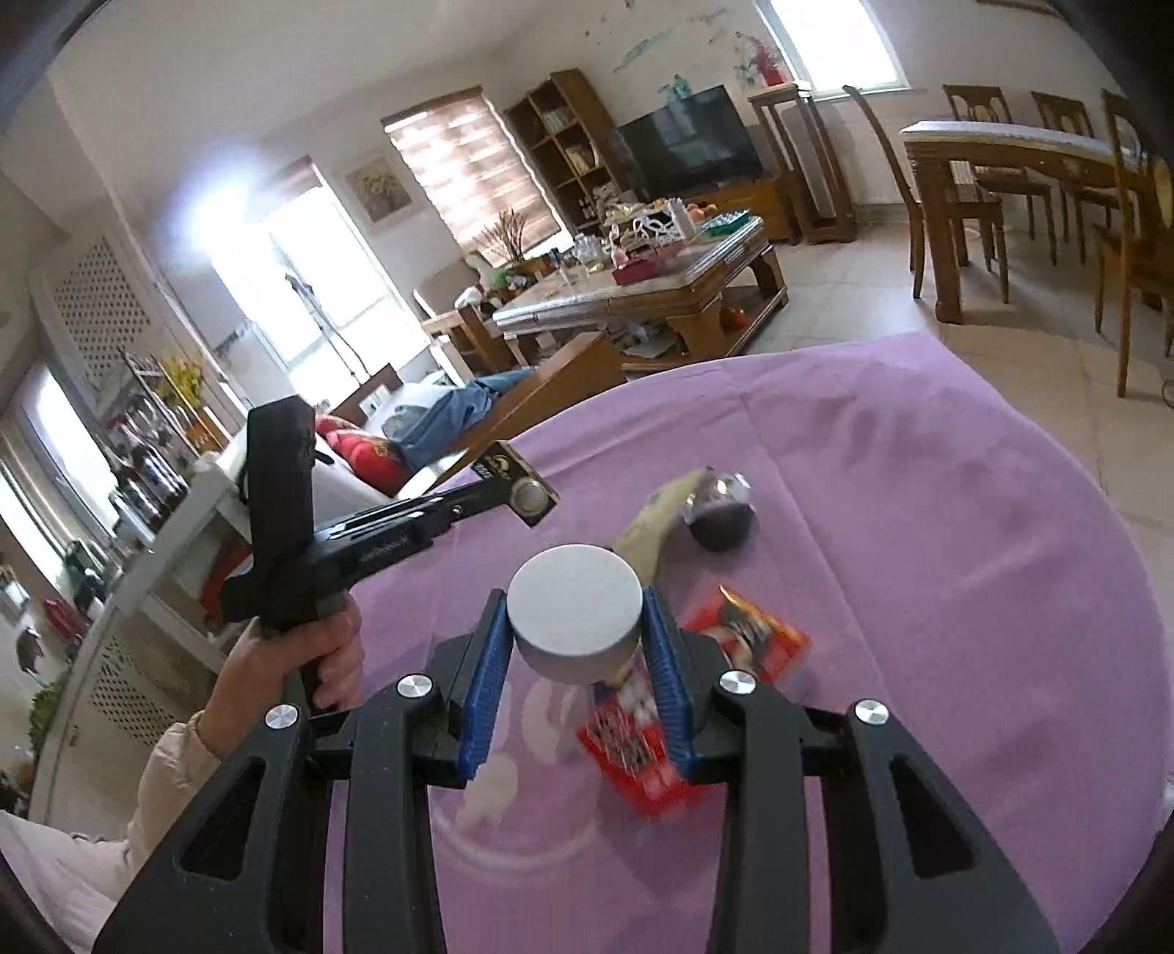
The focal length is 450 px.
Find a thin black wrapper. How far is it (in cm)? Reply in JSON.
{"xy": [514, 481], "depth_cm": 25.7}
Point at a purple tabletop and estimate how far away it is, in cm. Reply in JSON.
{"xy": [918, 551], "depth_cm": 16.6}
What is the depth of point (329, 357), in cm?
275.3
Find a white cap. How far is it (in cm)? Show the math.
Pixel: (573, 613)
Opposite edges: (508, 615), (641, 615)
Size in the image = 641 - 508 = 133 px
Physical size ~ 3.2 cm
Depth = focal length * physical size / size in the image = 450 * 3.2 / 133 = 10.8 cm
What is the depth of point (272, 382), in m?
2.505
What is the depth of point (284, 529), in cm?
19.4
